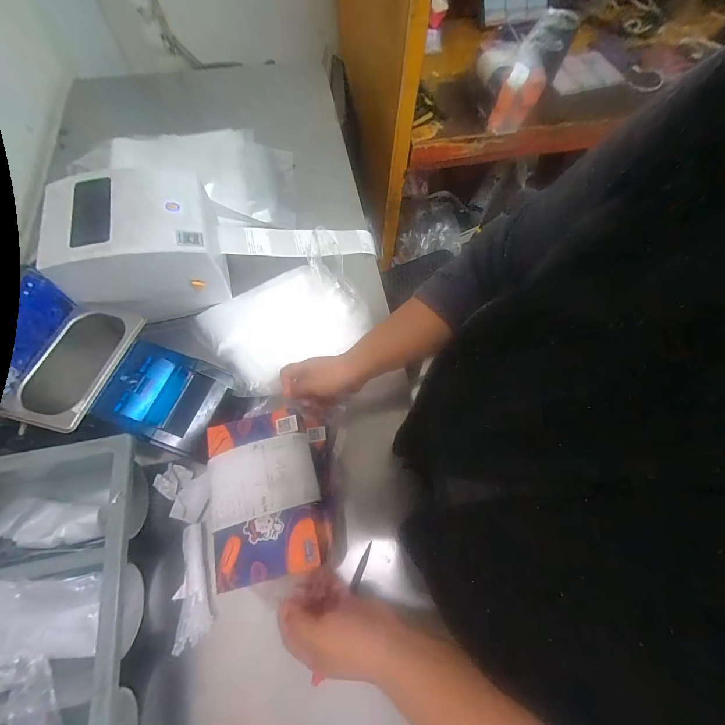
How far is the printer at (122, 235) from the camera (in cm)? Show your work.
Opposite edges: (36, 260), (224, 260)
Actual size ≈ 29.0 cm
Apparent size = 224 - 36 = 188 px
Focal length ≈ 340 px
Depth = focal length · actual size / apparent size = 340 · 29.0 / 188 = 52.4 cm
